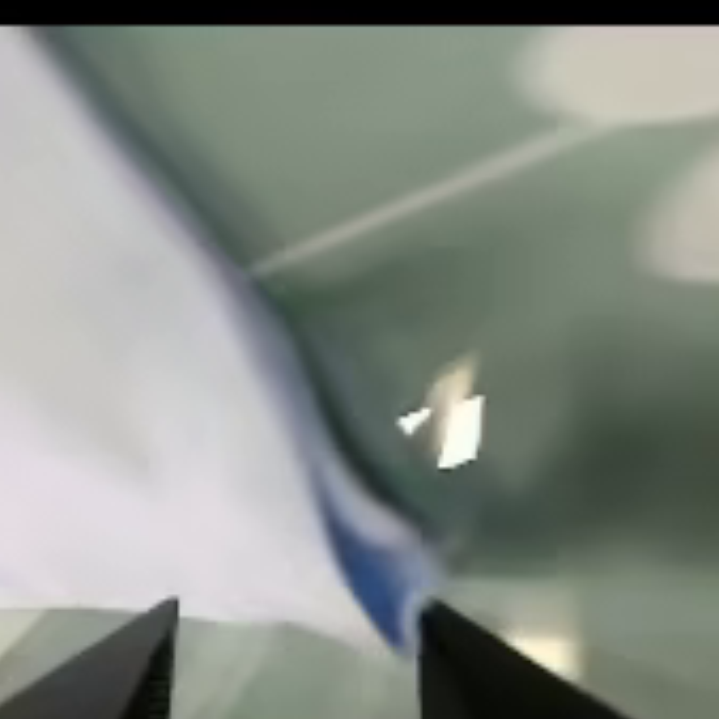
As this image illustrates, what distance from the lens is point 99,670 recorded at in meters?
0.148

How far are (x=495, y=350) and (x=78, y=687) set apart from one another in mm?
79

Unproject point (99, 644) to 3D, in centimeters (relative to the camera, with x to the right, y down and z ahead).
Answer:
(-4.4, 4.8, 16.0)

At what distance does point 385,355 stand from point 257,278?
0.90 inches

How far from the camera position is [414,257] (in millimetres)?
136

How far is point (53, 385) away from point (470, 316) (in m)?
0.092

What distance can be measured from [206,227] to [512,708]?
84mm

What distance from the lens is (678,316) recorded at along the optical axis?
12.6 centimetres

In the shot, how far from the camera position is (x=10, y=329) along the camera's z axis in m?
0.183

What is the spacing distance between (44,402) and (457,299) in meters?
0.097

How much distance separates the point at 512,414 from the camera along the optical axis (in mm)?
148

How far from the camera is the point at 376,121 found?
0.410 ft

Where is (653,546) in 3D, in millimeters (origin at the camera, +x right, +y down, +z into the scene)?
(46, 29, 154)

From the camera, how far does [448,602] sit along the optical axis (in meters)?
0.186

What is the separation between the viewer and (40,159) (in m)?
0.151

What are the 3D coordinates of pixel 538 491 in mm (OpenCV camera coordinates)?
(28, 21, 156)

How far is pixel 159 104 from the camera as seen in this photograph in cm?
13.6

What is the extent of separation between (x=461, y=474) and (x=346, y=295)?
37mm
